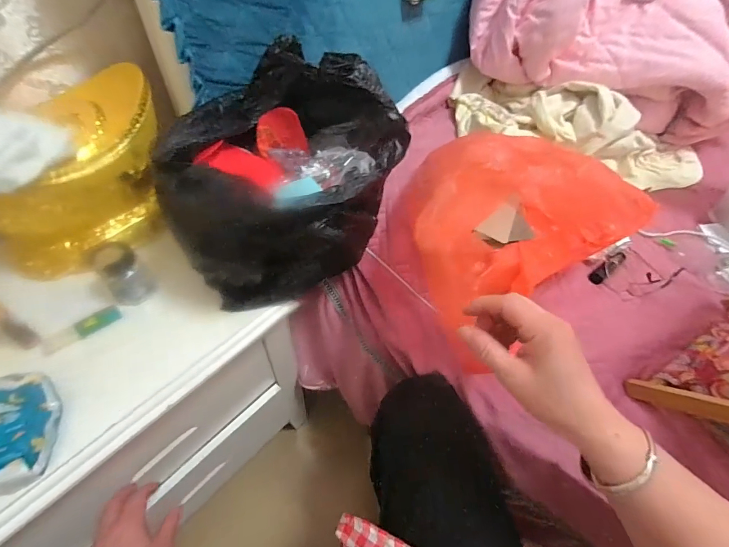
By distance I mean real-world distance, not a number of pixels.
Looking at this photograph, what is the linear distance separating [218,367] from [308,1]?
0.500 metres

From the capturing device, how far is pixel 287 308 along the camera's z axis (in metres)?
0.502

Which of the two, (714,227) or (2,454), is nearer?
(2,454)

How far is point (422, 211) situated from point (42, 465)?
0.465 meters

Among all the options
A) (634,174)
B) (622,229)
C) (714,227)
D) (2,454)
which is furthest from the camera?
(634,174)

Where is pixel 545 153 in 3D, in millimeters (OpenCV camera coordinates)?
(290, -192, 577)

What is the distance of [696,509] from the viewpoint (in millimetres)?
250

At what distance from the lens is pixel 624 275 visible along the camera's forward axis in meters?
0.560

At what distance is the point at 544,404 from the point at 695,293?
474 millimetres

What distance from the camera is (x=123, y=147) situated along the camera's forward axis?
1.542 ft

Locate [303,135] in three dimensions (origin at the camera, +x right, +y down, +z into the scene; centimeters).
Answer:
(-8.9, -20.2, 52.8)

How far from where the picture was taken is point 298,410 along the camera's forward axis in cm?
81.2

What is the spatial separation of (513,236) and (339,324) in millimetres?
294

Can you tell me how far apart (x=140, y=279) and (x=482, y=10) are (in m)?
0.763

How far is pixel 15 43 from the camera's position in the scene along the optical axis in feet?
1.516

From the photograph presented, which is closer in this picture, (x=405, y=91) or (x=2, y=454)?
(x=2, y=454)

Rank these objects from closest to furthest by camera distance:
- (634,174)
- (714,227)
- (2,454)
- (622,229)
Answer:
(2,454), (622,229), (714,227), (634,174)

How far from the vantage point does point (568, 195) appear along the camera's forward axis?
51.6cm

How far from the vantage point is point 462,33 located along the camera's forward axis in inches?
30.43

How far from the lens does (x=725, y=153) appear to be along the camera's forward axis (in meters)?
0.816

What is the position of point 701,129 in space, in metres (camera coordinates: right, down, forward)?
(0.715, -0.306, 0.766)

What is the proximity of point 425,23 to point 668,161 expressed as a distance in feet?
1.938
